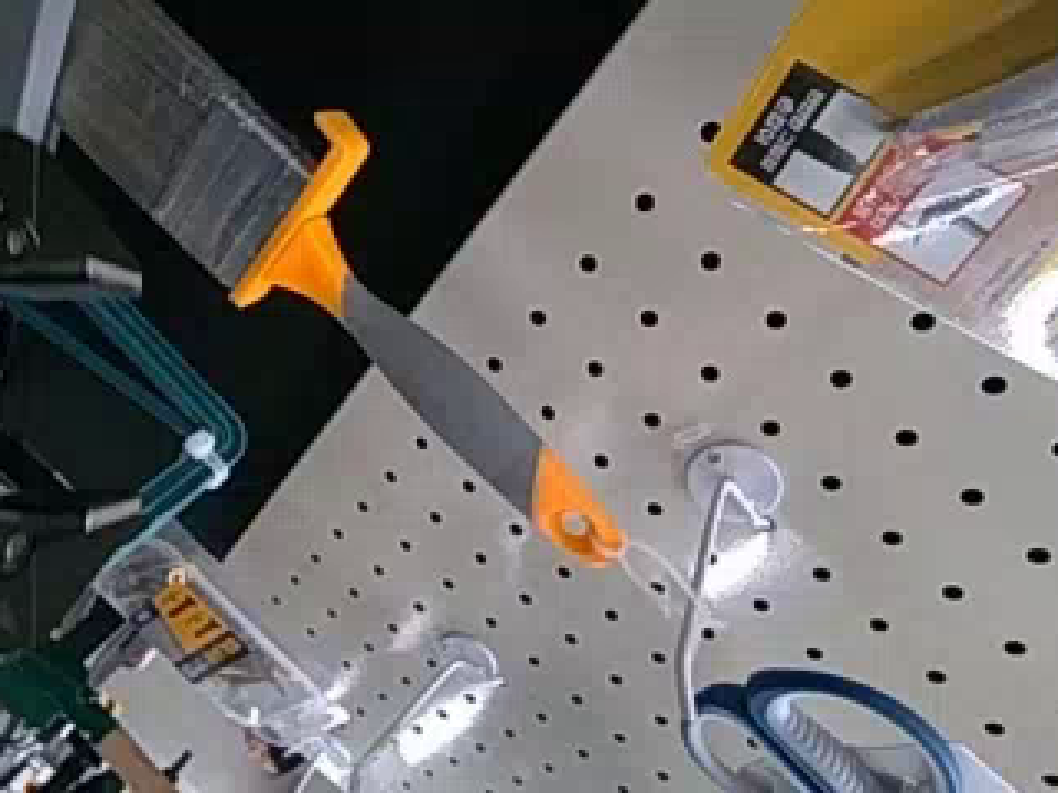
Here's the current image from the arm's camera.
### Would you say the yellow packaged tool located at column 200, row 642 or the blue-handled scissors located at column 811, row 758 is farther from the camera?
The yellow packaged tool.

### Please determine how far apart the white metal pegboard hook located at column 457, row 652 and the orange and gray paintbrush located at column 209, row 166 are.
277 millimetres.

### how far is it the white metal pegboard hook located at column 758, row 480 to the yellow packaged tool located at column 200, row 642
234 millimetres.

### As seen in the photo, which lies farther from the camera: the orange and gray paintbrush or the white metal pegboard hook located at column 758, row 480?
The white metal pegboard hook.

